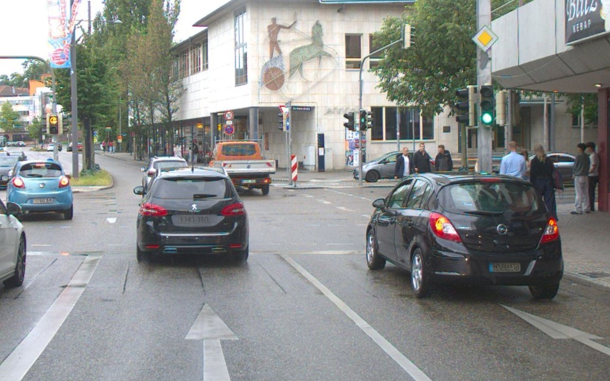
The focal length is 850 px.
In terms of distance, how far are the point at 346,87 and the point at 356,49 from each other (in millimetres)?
5834

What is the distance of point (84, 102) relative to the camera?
4212 centimetres

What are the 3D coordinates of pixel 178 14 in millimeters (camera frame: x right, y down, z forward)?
(-11094, -14694, 73473)

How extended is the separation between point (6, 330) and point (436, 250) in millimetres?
4792

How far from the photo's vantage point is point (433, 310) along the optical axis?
9642 mm

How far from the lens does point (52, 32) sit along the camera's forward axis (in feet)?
128

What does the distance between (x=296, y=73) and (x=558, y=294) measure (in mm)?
41667

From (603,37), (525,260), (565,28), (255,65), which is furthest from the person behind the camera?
(255,65)

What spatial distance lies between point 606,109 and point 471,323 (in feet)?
49.2

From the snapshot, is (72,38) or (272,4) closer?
(72,38)

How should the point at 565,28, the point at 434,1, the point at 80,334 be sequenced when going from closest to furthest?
the point at 80,334 < the point at 565,28 < the point at 434,1

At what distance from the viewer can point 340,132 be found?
171ft

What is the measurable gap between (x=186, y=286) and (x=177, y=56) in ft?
221

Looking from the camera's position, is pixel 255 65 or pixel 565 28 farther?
pixel 255 65

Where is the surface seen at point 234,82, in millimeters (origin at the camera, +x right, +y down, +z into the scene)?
(-4524, -6539, 53836)

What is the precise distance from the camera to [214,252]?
40.6ft

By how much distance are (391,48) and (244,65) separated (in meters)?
16.2

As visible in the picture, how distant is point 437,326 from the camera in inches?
338

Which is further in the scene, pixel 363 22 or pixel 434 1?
pixel 363 22

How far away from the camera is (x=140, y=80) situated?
7457 cm

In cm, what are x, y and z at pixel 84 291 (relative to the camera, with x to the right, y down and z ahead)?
(-271, 119, 1027)

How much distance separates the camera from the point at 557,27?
54.7 ft

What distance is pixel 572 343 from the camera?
7830mm
